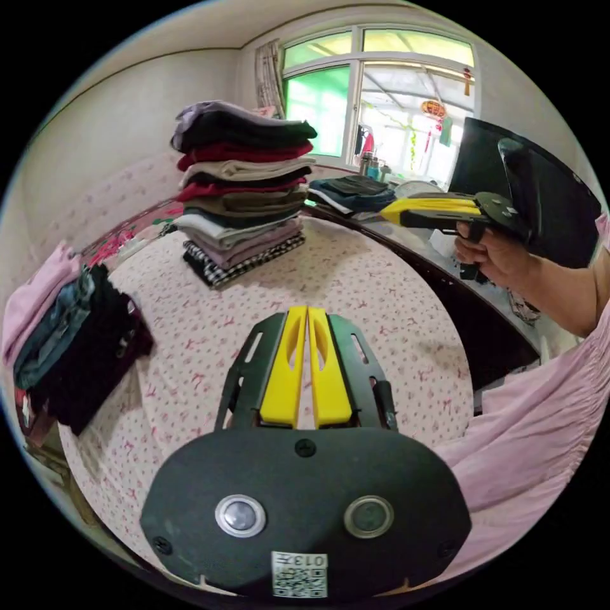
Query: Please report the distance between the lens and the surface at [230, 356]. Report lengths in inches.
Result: 14.8 inches
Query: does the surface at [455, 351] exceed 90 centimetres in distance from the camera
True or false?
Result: false
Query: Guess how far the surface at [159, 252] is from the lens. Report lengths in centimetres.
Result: 66.6 centimetres
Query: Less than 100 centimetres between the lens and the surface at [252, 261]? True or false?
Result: true
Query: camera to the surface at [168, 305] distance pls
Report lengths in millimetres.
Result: 457 millimetres
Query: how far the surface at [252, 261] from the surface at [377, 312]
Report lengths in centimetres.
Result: 42.1 centimetres
